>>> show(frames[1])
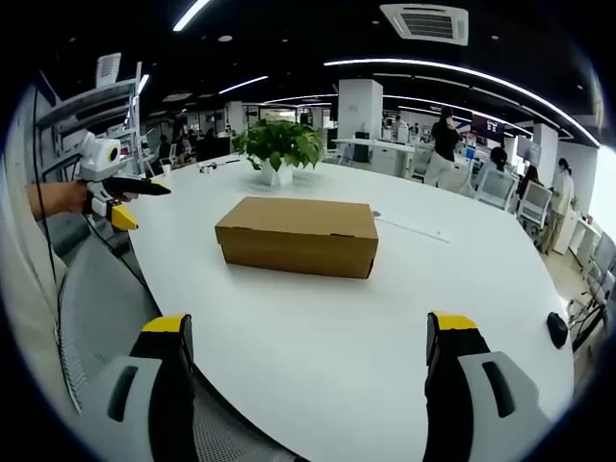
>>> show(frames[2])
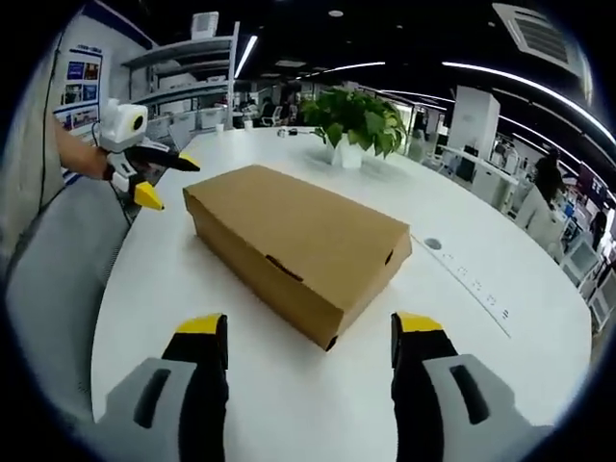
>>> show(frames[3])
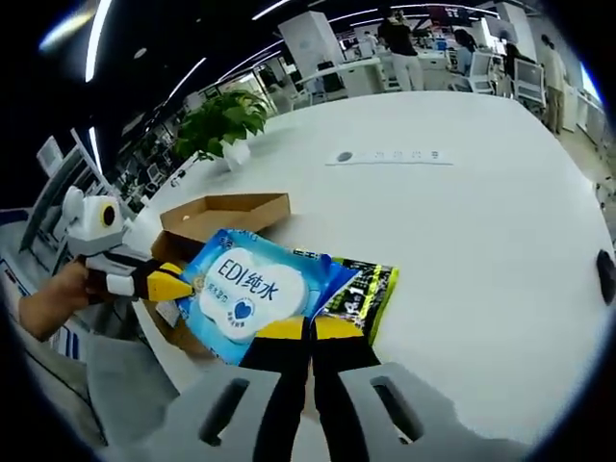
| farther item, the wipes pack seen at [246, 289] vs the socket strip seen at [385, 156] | the socket strip |
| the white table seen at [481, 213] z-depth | 223 mm |
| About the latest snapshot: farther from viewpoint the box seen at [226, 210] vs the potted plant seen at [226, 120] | the potted plant |
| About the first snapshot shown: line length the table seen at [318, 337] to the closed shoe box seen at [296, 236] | 166 mm |
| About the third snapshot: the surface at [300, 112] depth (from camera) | 933 mm |
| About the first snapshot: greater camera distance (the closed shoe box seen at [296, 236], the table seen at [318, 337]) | the closed shoe box |
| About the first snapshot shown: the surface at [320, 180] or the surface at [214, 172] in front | the surface at [320, 180] |
